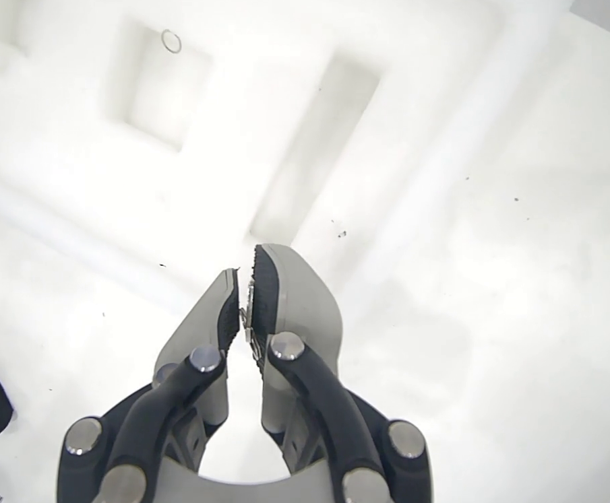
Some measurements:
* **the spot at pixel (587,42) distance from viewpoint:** 15.6 cm
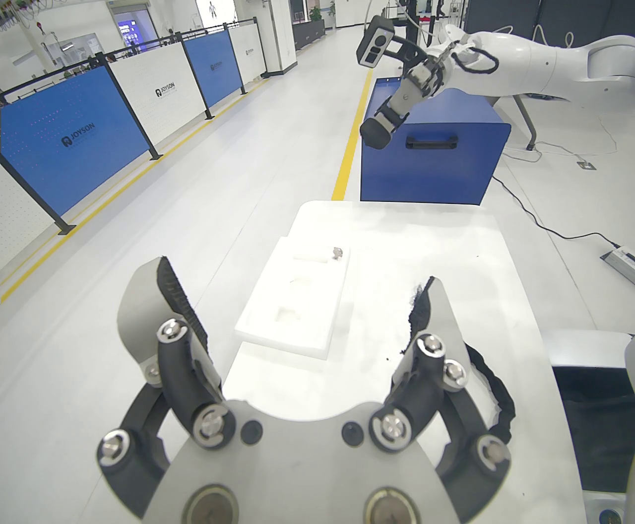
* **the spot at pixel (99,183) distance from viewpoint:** 244.7 cm
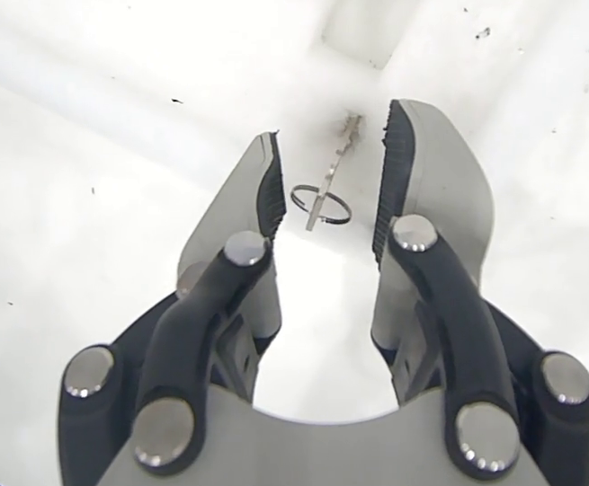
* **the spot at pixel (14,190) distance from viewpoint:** 23.2 cm
